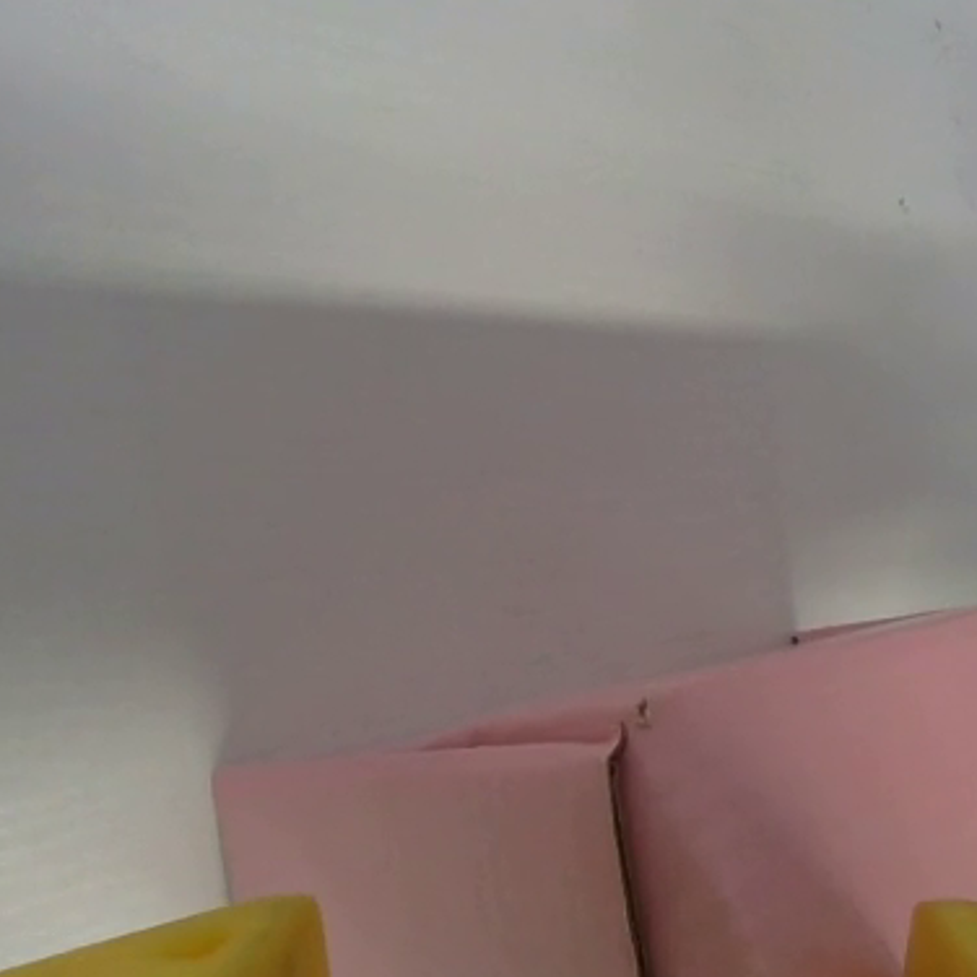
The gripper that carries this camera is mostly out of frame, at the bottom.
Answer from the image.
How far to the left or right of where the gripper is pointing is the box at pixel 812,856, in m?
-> 0.019 meters to the right
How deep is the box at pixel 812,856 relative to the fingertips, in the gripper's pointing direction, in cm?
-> 0.9 centimeters
